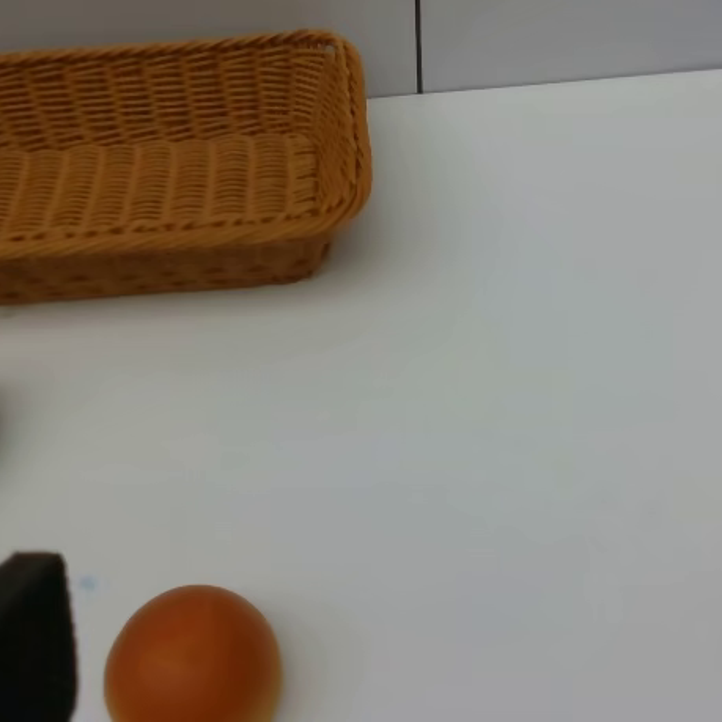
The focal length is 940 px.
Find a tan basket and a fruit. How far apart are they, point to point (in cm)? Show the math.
Tan basket: pixel (120, 257), depth ≈ 49.6 cm
Fruit: pixel (194, 656), depth ≈ 33.8 cm
Offset in the image plane ≈ 17.1 cm
Depth offset = 49.6 − 33.8 = 15.8 cm
Straight-line distance = √(offset in the image plane² + depth offset²) = √(17.1² + 15.8²) = 23.3 cm
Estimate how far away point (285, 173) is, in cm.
61.0
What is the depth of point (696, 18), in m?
0.638
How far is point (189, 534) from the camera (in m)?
0.436
